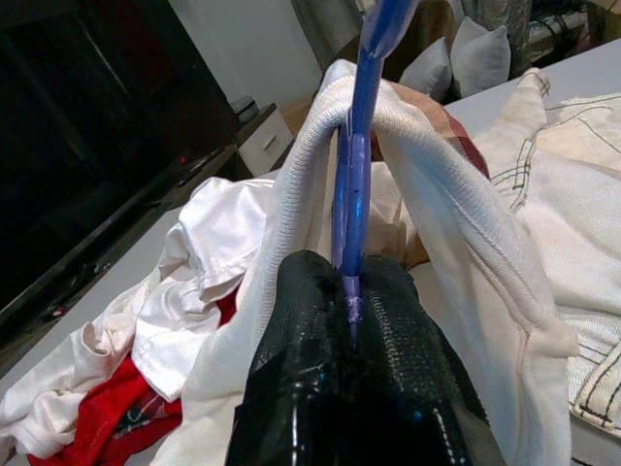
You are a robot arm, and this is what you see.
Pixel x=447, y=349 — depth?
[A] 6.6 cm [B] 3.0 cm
A

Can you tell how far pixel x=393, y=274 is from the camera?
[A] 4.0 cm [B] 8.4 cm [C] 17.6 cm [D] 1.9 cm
B

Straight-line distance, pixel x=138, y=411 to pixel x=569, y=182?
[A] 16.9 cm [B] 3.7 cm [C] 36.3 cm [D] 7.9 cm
C

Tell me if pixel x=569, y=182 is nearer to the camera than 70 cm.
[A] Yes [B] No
A

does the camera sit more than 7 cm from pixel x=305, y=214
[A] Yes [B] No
A

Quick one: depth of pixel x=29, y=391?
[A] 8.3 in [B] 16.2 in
B

